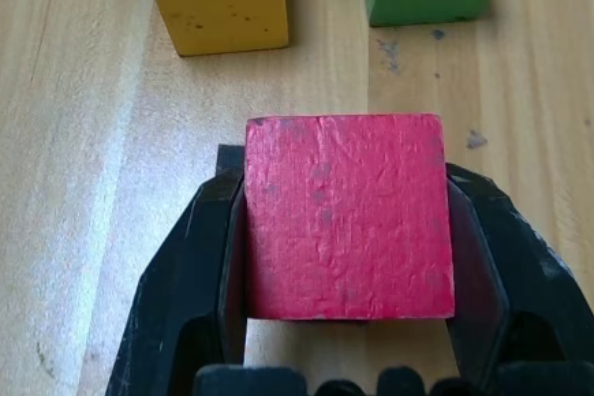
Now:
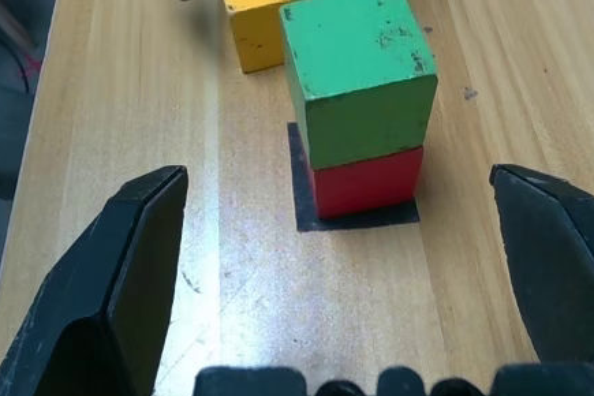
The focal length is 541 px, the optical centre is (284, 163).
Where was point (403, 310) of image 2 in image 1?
out of view
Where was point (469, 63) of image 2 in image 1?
[484, 93]
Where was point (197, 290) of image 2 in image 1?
[50, 373]
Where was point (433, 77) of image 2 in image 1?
moved
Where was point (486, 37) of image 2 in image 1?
[517, 57]
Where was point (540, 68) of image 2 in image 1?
[580, 117]
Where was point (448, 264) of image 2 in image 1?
hidden
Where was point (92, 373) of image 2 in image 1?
on the gripper
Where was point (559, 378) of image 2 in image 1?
on the gripper
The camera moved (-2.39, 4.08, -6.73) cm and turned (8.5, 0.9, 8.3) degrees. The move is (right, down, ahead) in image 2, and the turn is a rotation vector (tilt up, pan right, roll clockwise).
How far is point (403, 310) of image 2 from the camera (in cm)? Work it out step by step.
In image 1: out of view, so can't triangulate
Depth ≈ 19.5 cm
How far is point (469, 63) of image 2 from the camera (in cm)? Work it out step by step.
In image 1: (484, 93)
Lens distortion: small
Corrected for the turn = (484, 93) rotated by (-8.5, -0.9, -8.3) degrees = (466, 147)
Shift in y = 147 - 63 = 84 px
Pixels from centre = 147 - 163 = -16 px
Depth = (focal length * move down - pixels from centre * move ahead) / shift = (541 * 4.08 - (-16) * (-6.73)) / 84 = (2207.28 - 107.68) / 84 = 2099.6 / 84 = 25.0 cm
